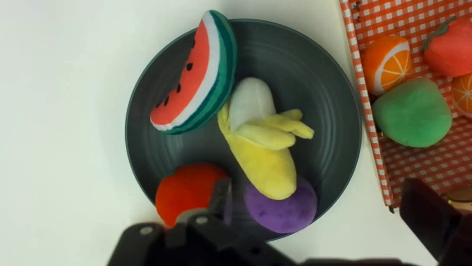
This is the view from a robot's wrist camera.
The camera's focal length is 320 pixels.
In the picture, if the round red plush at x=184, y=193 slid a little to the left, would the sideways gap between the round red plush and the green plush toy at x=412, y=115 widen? yes
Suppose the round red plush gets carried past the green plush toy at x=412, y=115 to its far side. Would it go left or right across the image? right
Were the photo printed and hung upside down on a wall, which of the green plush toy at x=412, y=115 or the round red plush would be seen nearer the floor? the green plush toy
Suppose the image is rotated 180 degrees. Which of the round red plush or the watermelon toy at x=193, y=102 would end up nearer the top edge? the round red plush
